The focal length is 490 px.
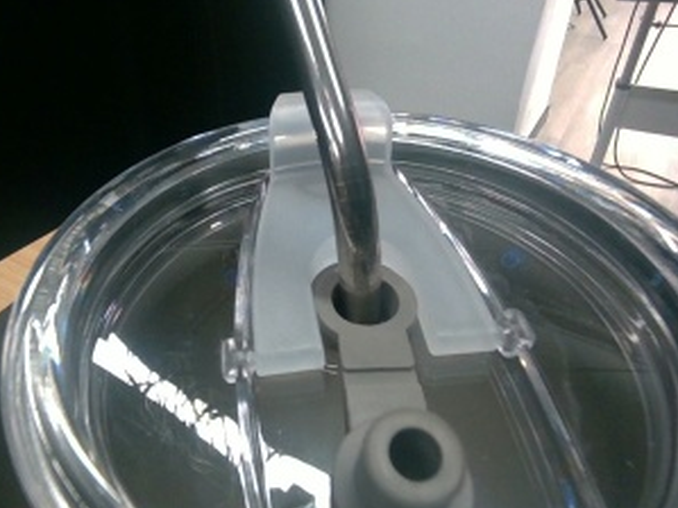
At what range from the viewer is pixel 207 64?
1.646 meters

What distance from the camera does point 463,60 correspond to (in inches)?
68.45

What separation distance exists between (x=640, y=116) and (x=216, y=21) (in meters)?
1.420

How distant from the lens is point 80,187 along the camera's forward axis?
4.614 feet

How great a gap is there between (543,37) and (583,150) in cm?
69.3

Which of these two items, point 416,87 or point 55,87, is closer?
point 55,87

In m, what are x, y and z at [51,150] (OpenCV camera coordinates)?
(-0.787, -0.282, 1.281)

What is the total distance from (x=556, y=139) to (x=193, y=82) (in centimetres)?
161.3

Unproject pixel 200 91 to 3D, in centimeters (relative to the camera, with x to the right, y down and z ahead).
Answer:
(-48.1, -56.2, 167.3)

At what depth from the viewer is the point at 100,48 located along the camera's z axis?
1328mm

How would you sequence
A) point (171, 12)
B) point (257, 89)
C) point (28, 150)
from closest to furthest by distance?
point (28, 150), point (171, 12), point (257, 89)

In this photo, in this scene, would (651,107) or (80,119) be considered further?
(651,107)

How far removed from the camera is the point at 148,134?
1569 millimetres

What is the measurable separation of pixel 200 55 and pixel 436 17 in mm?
806

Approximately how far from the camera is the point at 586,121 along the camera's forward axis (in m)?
2.474

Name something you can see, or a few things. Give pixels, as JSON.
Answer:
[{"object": "clear lid", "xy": [162, 325]}]

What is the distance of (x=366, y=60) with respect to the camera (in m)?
1.862

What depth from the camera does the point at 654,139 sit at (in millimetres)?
2275
